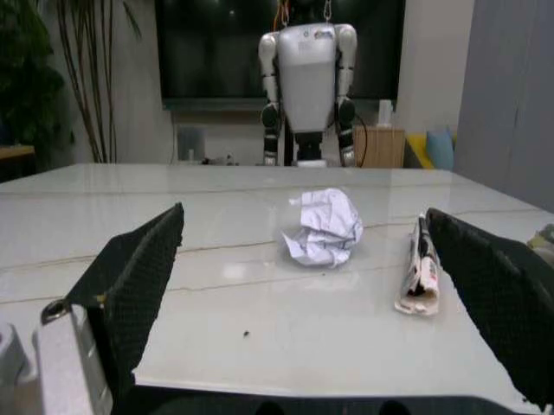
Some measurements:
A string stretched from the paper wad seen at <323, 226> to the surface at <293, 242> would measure 0.045 meters.
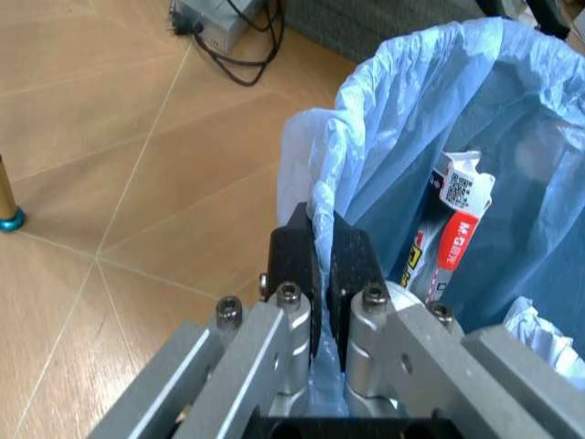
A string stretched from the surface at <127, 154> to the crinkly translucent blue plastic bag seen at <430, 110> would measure 0.511 meters.
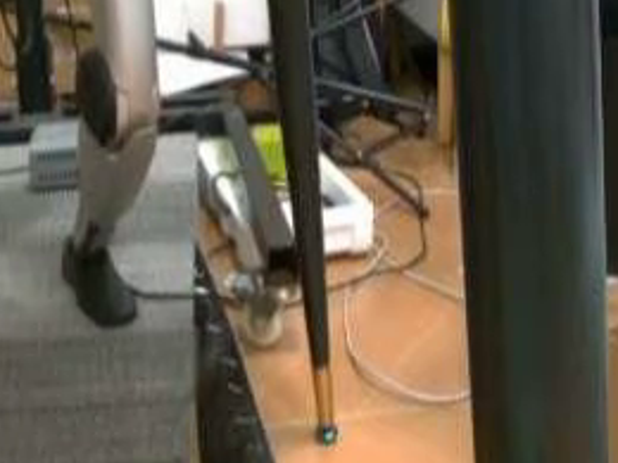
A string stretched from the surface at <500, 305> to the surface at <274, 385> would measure 0.938 meters.
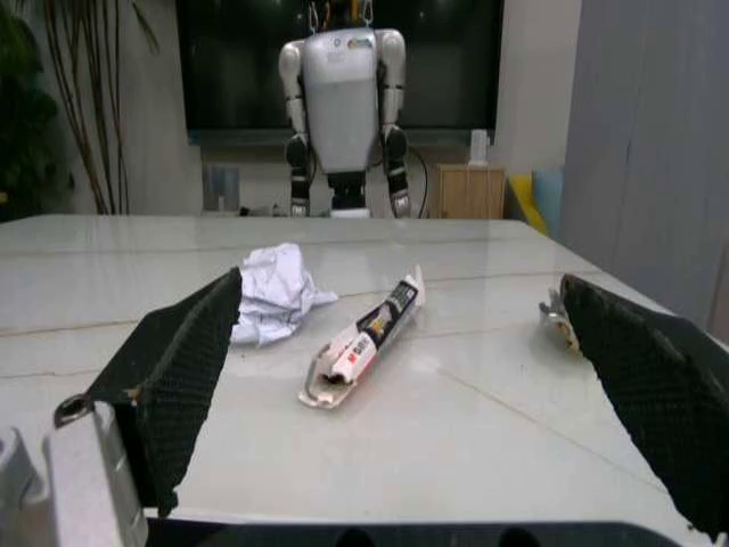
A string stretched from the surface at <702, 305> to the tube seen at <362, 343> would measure 1.086 meters.
